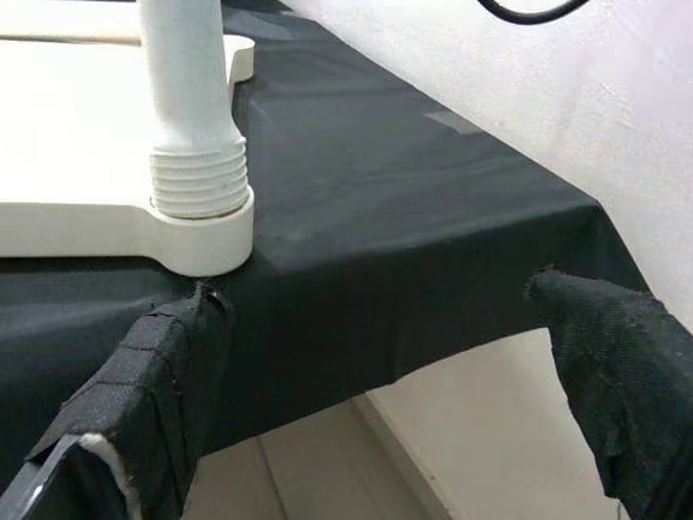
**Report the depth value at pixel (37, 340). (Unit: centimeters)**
25.1cm

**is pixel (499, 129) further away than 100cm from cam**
no

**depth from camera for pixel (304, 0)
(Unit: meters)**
0.895m

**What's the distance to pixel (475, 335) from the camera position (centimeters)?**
39.3cm

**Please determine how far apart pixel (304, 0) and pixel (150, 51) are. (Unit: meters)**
0.754m

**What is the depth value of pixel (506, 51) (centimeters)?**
50.2cm

